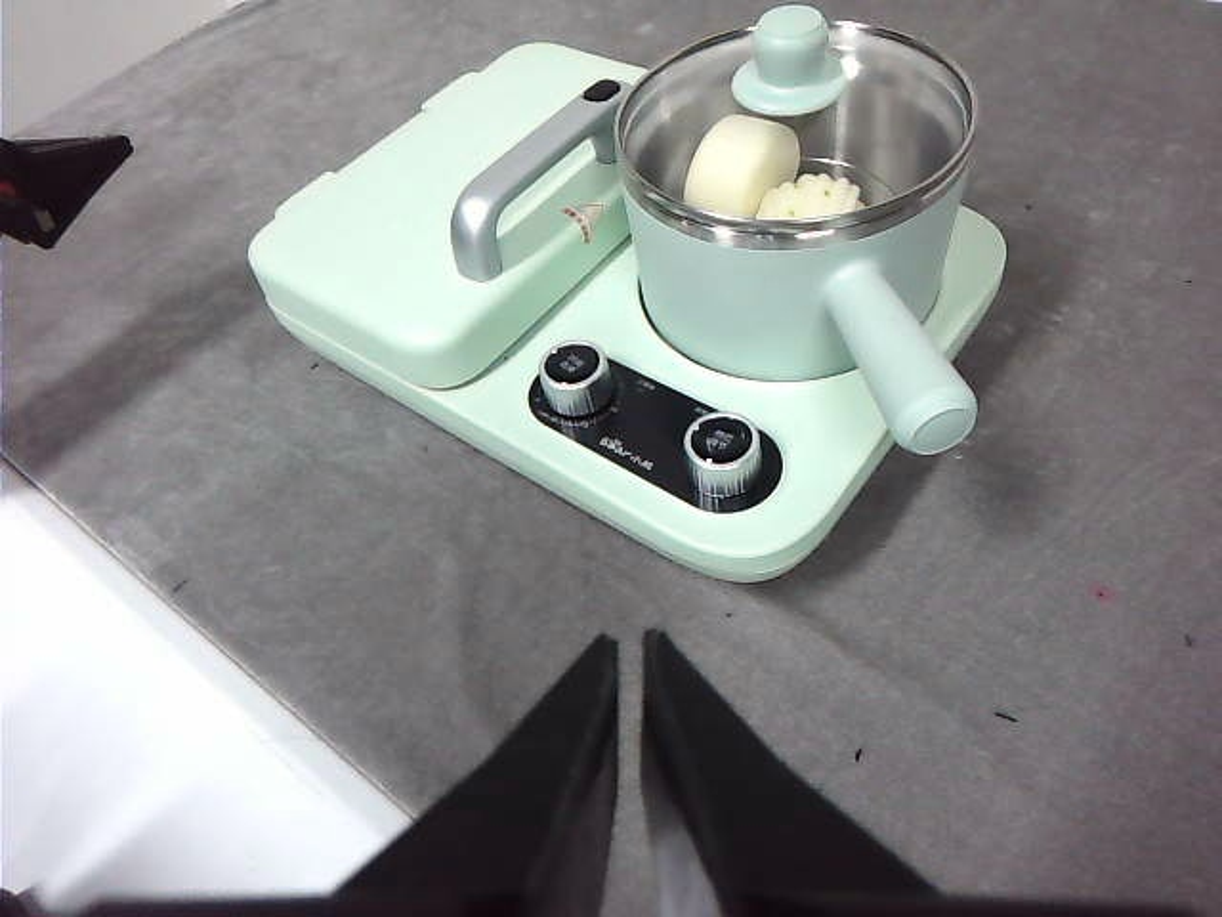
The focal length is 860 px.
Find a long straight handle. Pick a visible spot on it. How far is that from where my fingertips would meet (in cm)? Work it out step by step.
Where the fingertips would meet: at (633, 662), depth ≈ 12.3 cm
Long straight handle: at (927, 402), depth ≈ 30.9 cm
Ahead = object depth - fingertip depth = 30.9 - 12.3 = 18.6 cm
Right of the fingertips ≈ 10.7 cm
Down from the fingertips ≈ -4.9 cm
Straight-line distance = √(ahead² + right² + down²) = √(18.6² + 10.7² + (-4.9)²) = 22.0 cm
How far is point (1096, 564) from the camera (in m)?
0.392
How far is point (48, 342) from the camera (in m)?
0.589
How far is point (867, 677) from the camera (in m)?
0.374
